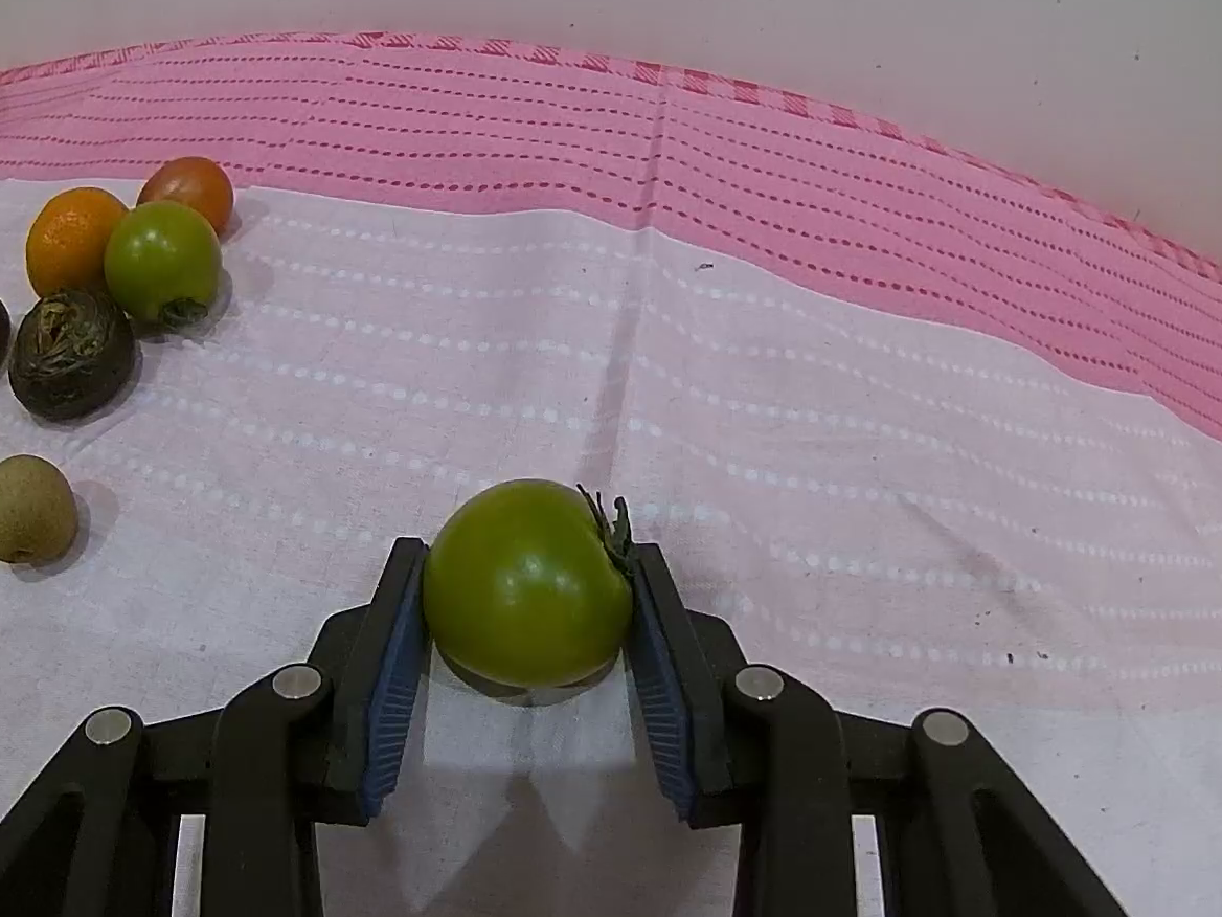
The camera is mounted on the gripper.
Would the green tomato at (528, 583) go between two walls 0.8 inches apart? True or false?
false
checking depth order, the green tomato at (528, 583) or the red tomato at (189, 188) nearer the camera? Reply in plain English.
Between the green tomato at (528, 583) and the red tomato at (189, 188), the one more in the foreground is the green tomato.
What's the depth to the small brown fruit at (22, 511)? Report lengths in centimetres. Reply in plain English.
In this image, the depth of the small brown fruit at (22, 511) is roughly 11 centimetres.
